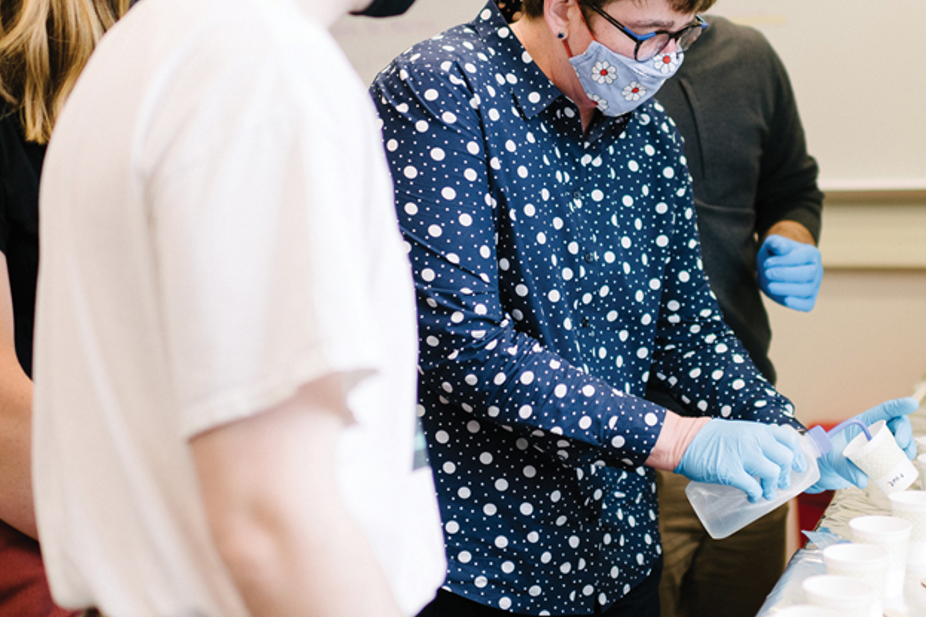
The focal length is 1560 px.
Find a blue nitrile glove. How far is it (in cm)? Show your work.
Pixel: (743, 457)
Endpoints: (684, 455), (806, 458)
Size in the image = √((806 − 684)² + (458 − 455)²) = 122 px
Actual size ≈ 13.3 cm
Depth = focal length × actual size ÷ size in the image = 1560 × 13.3 ÷ 122 = 170.1 cm
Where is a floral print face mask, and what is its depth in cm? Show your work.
Pixel: (623, 78)
Endpoints: (578, 79), (677, 72)
Size in the image = √((677 − 578)² + (79 − 72)²) = 99 px
Actual size ≈ 11.3 cm
Depth = focal length × actual size ÷ size in the image = 1560 × 11.3 ÷ 99 = 178.1 cm
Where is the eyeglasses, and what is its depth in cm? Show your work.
Pixel: (657, 39)
Endpoints: (577, 0), (696, 40)
Size in the image = √((696 − 577)² + (40 − 0)²) = 126 px
Actual size ≈ 14.4 cm
Depth = focal length × actual size ÷ size in the image = 1560 × 14.4 ÷ 126 = 178.3 cm
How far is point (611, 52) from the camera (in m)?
1.756
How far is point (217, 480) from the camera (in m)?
1.061
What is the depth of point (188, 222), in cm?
105.7
